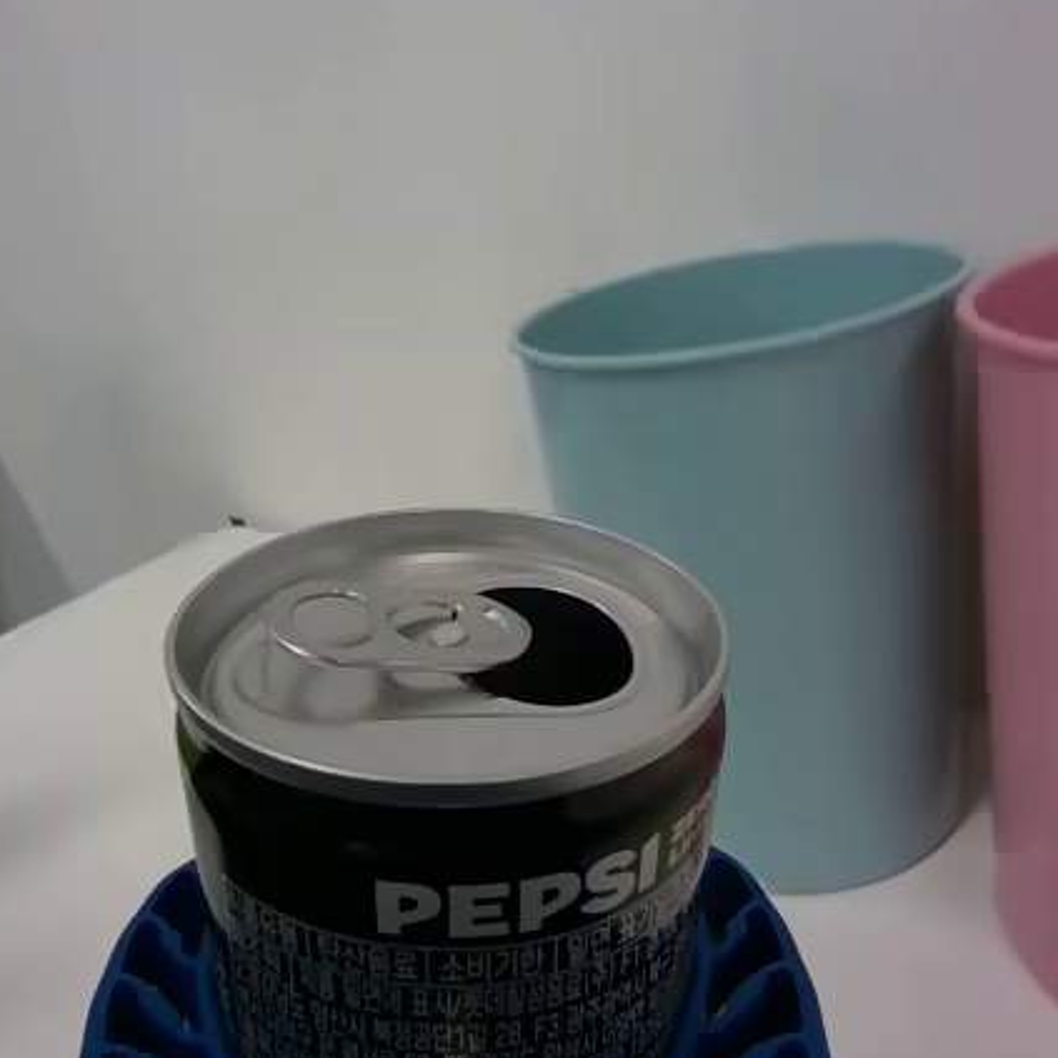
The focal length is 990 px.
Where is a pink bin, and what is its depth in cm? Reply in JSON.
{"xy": [1016, 609], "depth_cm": 27.6}
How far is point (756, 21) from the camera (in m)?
0.395
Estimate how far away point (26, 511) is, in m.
1.442
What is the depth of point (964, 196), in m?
0.367
